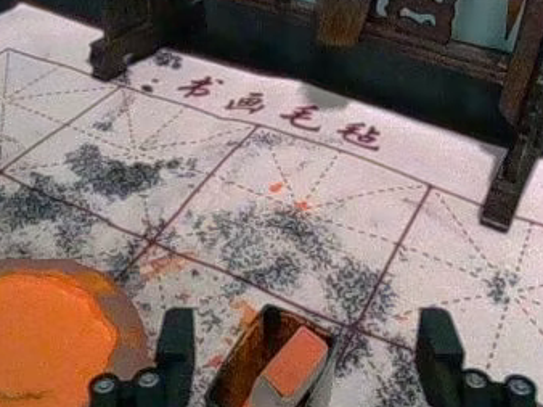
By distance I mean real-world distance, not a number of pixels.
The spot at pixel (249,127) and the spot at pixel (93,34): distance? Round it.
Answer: roughly 16 centimetres
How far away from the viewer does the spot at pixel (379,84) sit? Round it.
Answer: roughly 39 centimetres
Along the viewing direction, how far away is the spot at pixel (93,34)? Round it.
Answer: roughly 44 centimetres
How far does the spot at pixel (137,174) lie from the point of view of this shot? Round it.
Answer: roughly 33 centimetres
